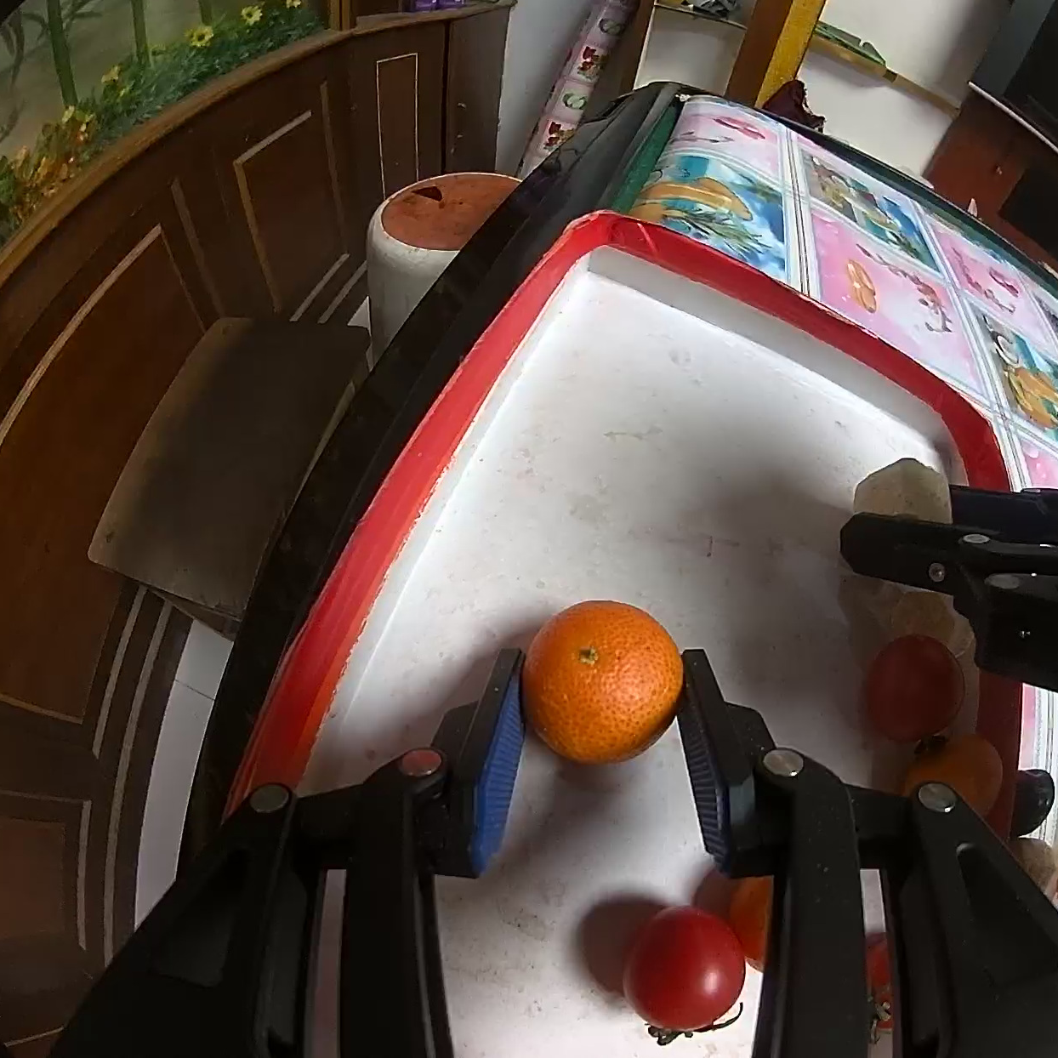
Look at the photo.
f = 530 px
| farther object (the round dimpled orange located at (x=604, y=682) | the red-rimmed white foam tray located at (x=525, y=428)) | the red-rimmed white foam tray |
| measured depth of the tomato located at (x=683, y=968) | 8 cm |
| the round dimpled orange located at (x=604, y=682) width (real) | 3 cm |
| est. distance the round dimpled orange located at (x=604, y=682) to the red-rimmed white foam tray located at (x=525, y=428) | 9 cm |
